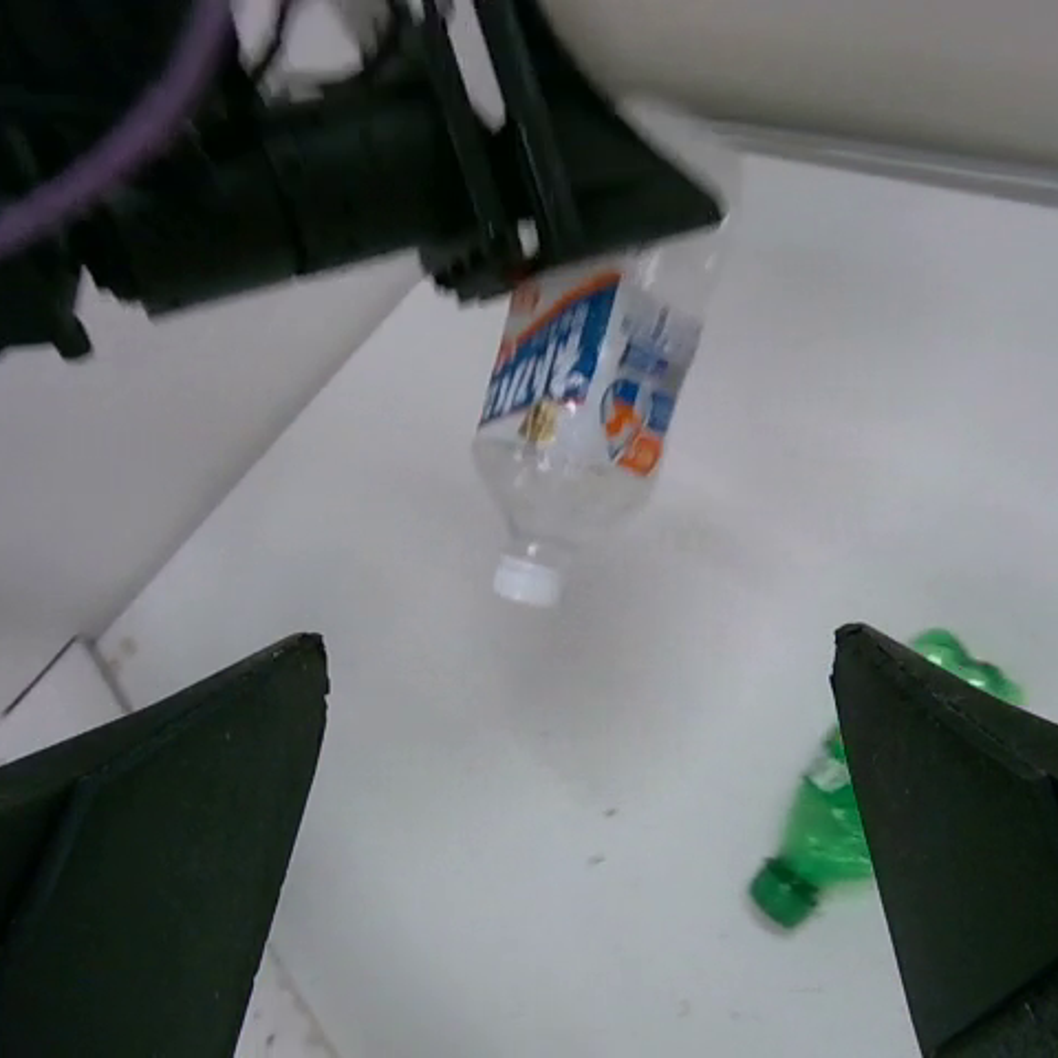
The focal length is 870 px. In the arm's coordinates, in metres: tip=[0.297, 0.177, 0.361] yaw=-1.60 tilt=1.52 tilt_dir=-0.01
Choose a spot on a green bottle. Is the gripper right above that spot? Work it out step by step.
Green bottle: at (823, 854)
Where the gripper would land: (895, 977)
Error right in the picture: about -0.018 m
Error up in the picture: about 0.049 m
Picture right, in the arm's axes = (cos(yaw), sin(yaw)) = (cos(-1.60), sin(-1.60)) = (-0.029, -1.000)
Picture up, in the arm's axes = (-sin(yaw), cos(yaw)) = (1.000, -0.029)
Move = error right * picture right + error up * picture up = -0.018 * (-0.029, -1.000) + 0.049 * (1.000, -0.029) = (0.050, 0.017) m
New position = tip + move = (0.297, 0.177) + (0.050, 0.017) = (0.347, 0.194) m
Distance to move = sqrt(0.050^2 + 0.017^2) = 0.053 m
Lined up (within 0.02 m)? 0.053 >= 0.02, so no
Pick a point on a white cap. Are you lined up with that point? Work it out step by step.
White cap: at (521, 583)
Where the gripper would land: (895, 977)
Error right in the picture: about -0.095 m
Error up in the picture: about 0.124 m
Picture right, in the arm's axes = (cos(yaw), sin(yaw)) = (cos(-1.60), sin(-1.60)) = (-0.029, -1.000)
Picture up, in the arm's axes = (-sin(yaw), cos(yaw)) = (1.000, -0.029)
Move = error right * picture right + error up * picture up = -0.095 * (-0.029, -1.000) + 0.124 * (1.000, -0.029) = (0.127, 0.091) m
New position = tip + move = (0.297, 0.177) + (0.127, 0.091) = (0.424, 0.268) m
Distance to move = sqrt(0.127^2 + 0.091^2) = 0.156 m
Lined up (within 0.02 m)? 0.156 >= 0.02, so no
